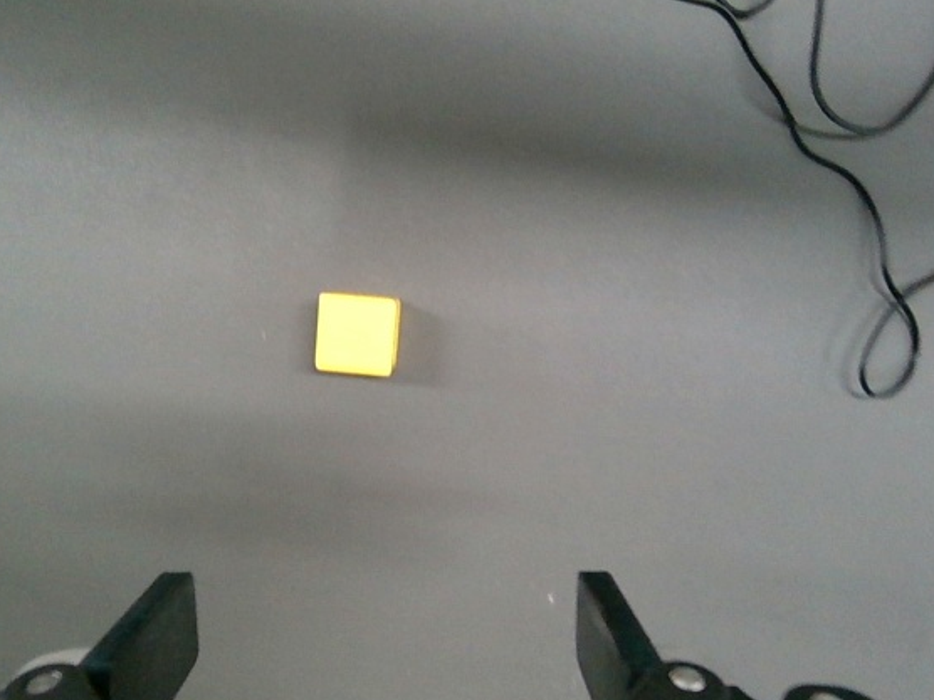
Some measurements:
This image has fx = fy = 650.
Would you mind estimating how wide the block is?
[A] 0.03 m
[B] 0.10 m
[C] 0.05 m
C

